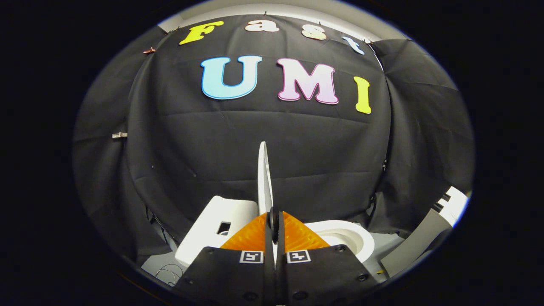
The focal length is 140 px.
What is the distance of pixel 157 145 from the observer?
0.562 m

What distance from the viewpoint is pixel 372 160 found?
2.838ft

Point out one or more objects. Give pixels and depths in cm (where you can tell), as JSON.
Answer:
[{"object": "grey floor", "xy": [384, 246]}, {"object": "small white toilet", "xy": [340, 238], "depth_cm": 50.7}]

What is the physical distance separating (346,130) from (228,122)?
26.71 inches

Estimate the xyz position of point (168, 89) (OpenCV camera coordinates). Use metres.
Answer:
(-0.583, -0.437, 0.494)

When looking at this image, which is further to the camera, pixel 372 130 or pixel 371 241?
pixel 372 130

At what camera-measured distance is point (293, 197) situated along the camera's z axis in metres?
0.796

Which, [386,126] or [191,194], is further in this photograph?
[386,126]

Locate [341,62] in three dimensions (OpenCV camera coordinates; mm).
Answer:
(448, -752, 639)

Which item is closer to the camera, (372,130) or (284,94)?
(284,94)

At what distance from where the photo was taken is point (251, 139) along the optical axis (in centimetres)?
67.4

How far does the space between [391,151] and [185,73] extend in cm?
155.1

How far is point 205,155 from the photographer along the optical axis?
2.097 ft

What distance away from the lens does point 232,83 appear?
583 mm

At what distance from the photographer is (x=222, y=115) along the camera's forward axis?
0.614 meters

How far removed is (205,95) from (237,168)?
45.9cm

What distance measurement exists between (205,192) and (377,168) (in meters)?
1.226

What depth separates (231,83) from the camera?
22.95 inches
